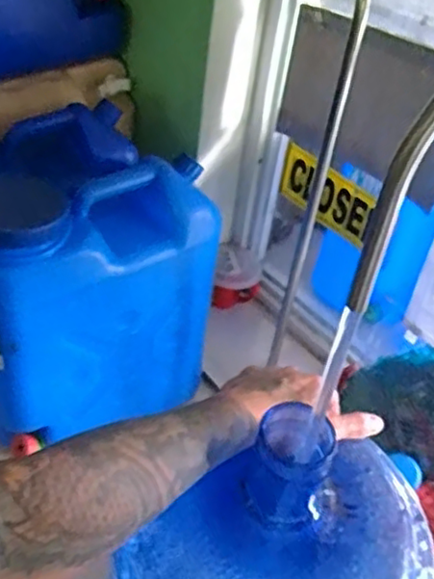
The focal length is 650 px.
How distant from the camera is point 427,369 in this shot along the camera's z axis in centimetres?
98.3

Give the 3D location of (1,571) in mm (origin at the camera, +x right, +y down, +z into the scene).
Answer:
(-111, 144, 341)

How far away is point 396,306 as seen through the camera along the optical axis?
3.418 ft

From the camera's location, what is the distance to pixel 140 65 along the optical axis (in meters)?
1.045

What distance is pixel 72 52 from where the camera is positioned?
96.4 cm

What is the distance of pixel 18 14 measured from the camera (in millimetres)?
859

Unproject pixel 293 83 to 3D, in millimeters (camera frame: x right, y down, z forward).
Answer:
(116, -312, 964)

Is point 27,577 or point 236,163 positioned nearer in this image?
point 27,577

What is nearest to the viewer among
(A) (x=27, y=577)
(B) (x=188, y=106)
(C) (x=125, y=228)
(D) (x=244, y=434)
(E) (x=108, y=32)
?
(A) (x=27, y=577)

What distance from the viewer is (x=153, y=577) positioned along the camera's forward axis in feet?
1.879

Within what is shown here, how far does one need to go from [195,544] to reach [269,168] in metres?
0.668

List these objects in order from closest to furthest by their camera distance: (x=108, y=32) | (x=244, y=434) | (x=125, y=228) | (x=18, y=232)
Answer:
(x=244, y=434)
(x=18, y=232)
(x=125, y=228)
(x=108, y=32)

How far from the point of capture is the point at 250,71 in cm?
96.0

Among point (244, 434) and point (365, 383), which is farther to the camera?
point (365, 383)

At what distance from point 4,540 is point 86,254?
419mm

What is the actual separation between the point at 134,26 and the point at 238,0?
21.0 centimetres

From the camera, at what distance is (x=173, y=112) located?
3.627 feet

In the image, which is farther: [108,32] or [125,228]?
[108,32]

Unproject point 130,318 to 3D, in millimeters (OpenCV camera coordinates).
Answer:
(-109, 34, 806)

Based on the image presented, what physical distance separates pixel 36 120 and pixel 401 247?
573 millimetres

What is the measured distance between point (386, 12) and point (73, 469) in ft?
2.297

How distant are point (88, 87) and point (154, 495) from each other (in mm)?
760

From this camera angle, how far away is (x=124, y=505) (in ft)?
1.290
